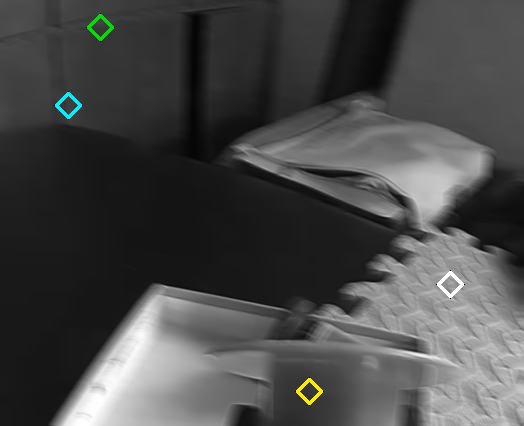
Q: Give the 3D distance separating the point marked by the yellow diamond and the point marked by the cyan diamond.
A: 102.0 cm
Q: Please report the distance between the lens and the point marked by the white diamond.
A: 40.3 cm
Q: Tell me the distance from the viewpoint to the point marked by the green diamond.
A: 97.4 cm
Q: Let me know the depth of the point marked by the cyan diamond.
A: 97.7 cm
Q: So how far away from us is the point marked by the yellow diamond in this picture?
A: 8.9 cm
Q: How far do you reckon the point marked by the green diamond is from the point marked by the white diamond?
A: 90.3 cm
